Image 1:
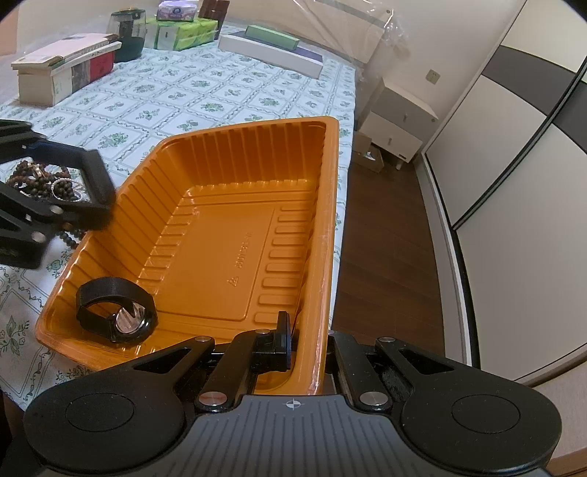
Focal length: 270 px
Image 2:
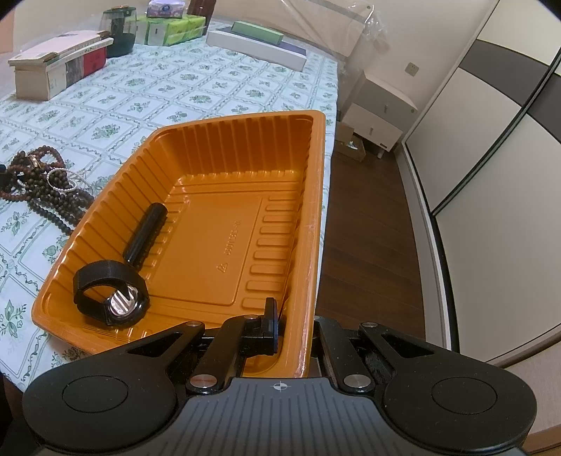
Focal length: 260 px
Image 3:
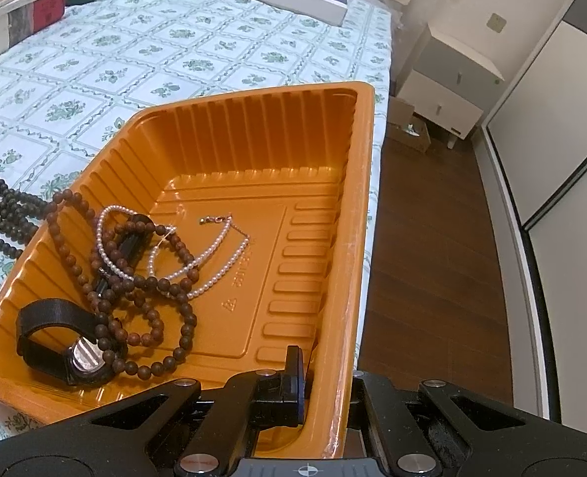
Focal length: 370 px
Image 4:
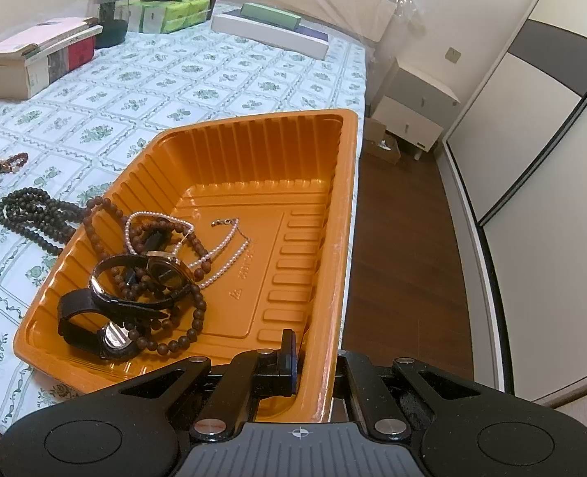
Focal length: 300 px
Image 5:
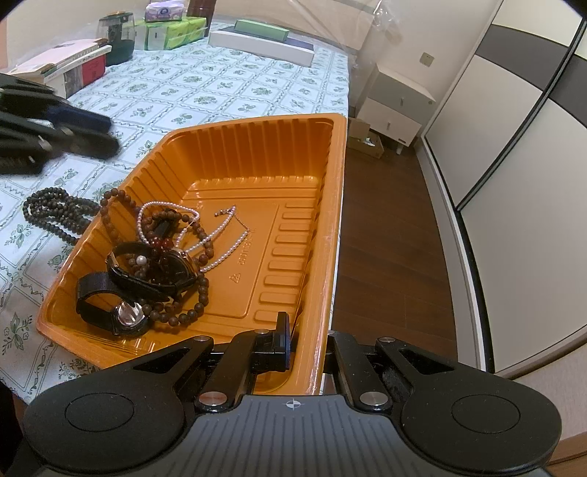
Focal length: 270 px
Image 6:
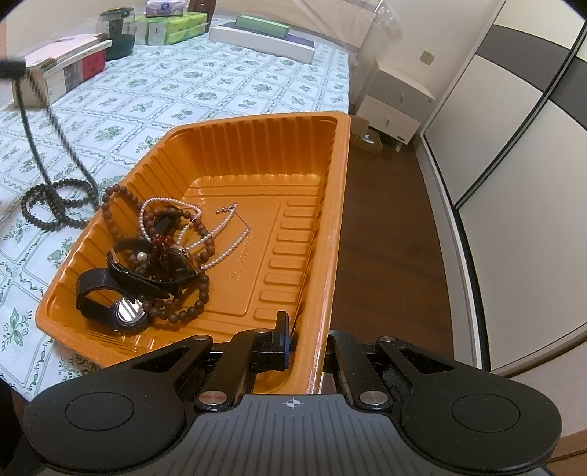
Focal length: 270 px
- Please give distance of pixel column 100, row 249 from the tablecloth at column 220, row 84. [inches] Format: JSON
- {"answer_in": 18.0}
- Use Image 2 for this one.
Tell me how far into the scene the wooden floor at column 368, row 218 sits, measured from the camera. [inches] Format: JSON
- {"answer_in": 48.7}
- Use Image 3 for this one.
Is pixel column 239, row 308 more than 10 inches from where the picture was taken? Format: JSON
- {"answer": false}
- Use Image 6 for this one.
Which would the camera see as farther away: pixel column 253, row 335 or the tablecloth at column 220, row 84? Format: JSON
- {"answer": "tablecloth at column 220, row 84"}
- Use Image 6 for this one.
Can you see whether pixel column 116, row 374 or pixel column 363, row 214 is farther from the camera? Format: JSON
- {"answer": "pixel column 363, row 214"}
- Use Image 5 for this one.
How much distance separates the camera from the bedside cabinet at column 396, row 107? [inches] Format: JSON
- {"answer_in": 53.9}
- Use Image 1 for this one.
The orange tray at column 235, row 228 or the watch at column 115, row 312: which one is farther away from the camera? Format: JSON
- {"answer": "orange tray"}
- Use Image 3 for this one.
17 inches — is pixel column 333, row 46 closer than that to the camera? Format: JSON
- {"answer": false}
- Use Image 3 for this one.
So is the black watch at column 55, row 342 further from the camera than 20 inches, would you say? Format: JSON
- {"answer": false}
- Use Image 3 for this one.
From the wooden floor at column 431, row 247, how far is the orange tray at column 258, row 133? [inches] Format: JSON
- {"answer_in": 40.2}
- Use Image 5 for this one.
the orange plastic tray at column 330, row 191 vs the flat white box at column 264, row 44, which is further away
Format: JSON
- {"answer": "flat white box"}
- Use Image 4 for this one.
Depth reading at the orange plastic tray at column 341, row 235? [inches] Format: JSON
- {"answer_in": 5.6}
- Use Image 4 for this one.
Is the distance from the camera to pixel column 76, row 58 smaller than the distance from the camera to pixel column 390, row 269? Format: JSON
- {"answer": true}
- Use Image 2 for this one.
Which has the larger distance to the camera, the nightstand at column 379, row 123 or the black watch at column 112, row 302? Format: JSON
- {"answer": "nightstand"}
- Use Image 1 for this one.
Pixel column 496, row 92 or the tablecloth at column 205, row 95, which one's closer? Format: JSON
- {"answer": "tablecloth at column 205, row 95"}
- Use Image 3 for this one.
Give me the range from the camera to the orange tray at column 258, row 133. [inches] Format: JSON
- {"answer_in": 11.1}
